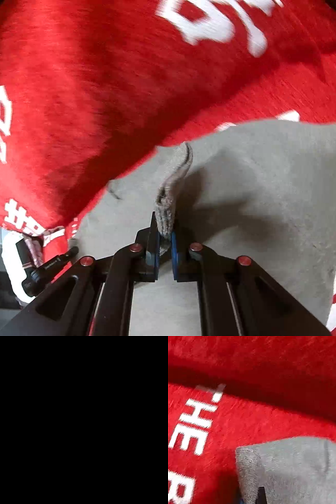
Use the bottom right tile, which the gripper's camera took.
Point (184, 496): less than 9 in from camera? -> yep
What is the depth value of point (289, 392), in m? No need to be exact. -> Roughly 0.17 m.
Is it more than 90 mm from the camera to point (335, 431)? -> yep
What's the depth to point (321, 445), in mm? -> It's roughly 171 mm from the lens.
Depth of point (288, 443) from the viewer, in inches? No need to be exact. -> Depth: 6 in.
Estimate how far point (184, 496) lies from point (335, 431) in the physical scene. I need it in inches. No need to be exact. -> Roughly 7 in in a straight line.
